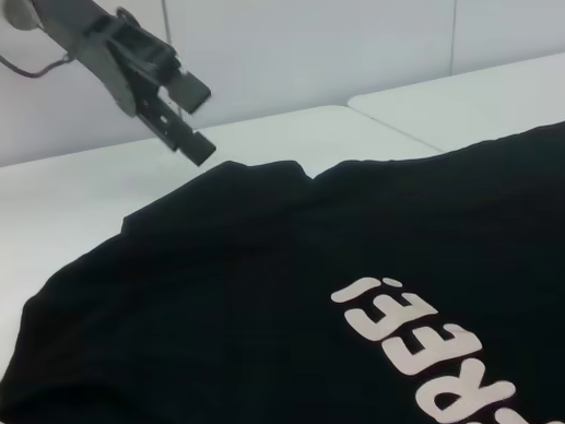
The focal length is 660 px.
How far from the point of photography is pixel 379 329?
0.406 meters

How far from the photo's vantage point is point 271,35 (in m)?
0.792

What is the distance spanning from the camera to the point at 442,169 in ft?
2.041

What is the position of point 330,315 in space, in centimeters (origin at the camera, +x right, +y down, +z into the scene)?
(3.1, 6.7, 42.4)

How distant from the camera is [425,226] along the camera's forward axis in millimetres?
521

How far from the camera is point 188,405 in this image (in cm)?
35.7

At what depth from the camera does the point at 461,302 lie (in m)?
0.425

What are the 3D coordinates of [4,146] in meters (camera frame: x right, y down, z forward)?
(-0.294, -0.069, 0.718)

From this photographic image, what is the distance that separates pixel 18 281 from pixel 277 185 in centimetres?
22.7

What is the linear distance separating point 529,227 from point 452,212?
0.061 metres

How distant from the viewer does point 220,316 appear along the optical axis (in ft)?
1.413

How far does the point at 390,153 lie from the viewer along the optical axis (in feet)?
2.214

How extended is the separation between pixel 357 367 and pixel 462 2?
2.172 feet

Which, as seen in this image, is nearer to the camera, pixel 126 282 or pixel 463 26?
pixel 126 282

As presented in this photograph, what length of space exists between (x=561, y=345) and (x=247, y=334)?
0.185 meters

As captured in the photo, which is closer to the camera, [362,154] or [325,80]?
[362,154]

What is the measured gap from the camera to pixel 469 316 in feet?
1.348

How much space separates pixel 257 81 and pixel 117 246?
0.370 metres

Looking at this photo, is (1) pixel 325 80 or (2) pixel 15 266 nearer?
(2) pixel 15 266

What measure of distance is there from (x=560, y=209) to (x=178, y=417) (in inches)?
13.97

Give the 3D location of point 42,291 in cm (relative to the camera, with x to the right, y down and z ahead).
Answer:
(-16.8, 5.6, 47.0)

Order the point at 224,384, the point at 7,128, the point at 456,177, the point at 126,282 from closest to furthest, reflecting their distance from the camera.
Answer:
the point at 224,384 → the point at 126,282 → the point at 456,177 → the point at 7,128

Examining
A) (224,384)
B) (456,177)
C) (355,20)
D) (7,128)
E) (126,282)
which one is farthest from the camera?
(355,20)
